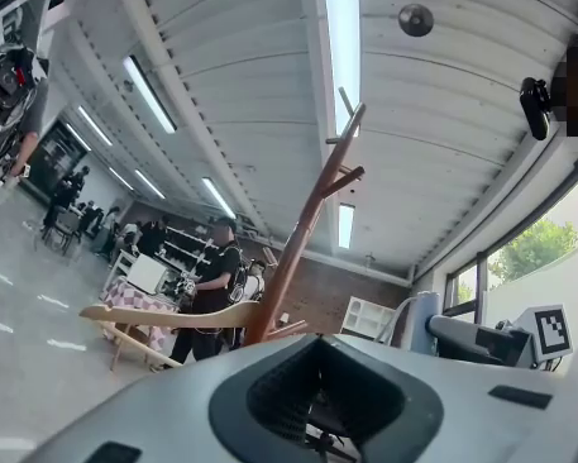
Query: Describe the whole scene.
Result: A tilted wide-angle view shows a large room with a white ribbed ceiling, long strip lights and a brick wall at the back. A brown wooden post with pegs rises from near a pale surface, with a grey robot arm to the right of it. Several people are in the background, near a table with a checkered cloth and some chairs.
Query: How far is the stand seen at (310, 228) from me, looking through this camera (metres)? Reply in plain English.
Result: Around 0.35 metres.
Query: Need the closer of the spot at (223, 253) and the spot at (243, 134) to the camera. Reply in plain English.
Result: The spot at (223, 253) is closer to the camera.
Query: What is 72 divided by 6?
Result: It's 12.
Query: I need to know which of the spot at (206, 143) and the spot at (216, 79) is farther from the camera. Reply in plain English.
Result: The spot at (206, 143) is the more distant one.
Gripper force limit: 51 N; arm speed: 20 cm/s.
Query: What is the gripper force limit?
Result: The gripper force limit is 51 N.
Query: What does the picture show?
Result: It shows a wooden post with pegs, a grey robot arm and several people in a large, brightly lit room.
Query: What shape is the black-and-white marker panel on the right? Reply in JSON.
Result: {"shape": "square"}
